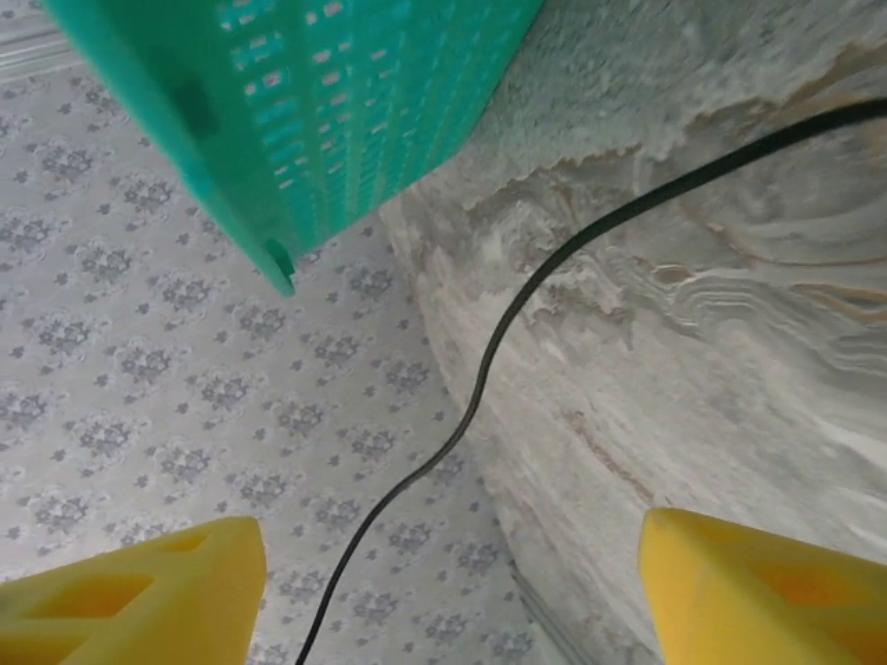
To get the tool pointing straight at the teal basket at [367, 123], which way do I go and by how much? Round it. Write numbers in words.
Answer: left two centimetres, up six centimetres
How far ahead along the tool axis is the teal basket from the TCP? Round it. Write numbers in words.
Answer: eight centimetres
